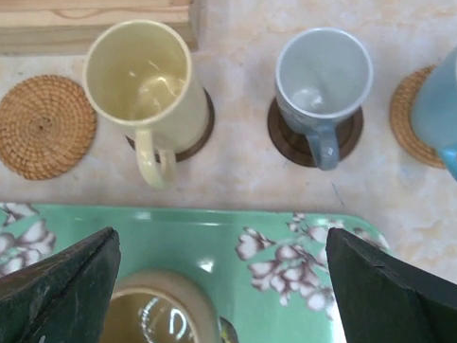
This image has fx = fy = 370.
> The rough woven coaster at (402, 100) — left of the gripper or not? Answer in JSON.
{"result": false}
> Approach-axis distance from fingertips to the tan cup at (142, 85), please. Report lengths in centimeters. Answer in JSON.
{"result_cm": 21.5}
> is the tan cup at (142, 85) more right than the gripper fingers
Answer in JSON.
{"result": false}
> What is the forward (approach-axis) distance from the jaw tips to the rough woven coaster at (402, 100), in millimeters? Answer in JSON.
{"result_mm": 205}
